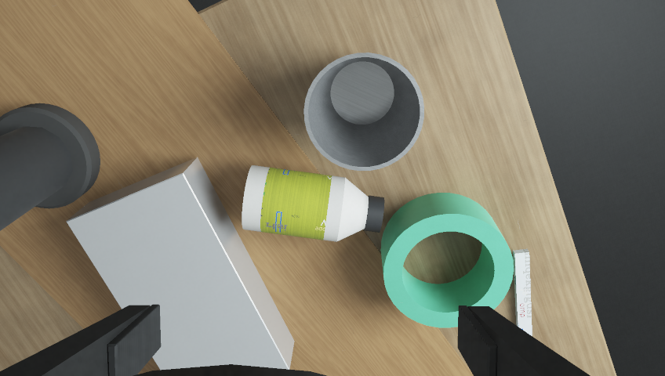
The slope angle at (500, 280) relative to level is 0 degrees.
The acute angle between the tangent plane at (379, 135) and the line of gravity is 9 degrees.
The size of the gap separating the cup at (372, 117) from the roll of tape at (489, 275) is 6.7 centimeters.
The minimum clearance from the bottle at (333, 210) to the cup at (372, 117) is 3.3 centimeters.
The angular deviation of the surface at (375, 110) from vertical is 90 degrees.
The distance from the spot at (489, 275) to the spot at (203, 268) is 24.3 centimeters.
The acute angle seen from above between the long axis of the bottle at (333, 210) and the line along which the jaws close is 7 degrees.
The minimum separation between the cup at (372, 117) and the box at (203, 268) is 11.5 centimeters.
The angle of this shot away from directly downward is 20 degrees.
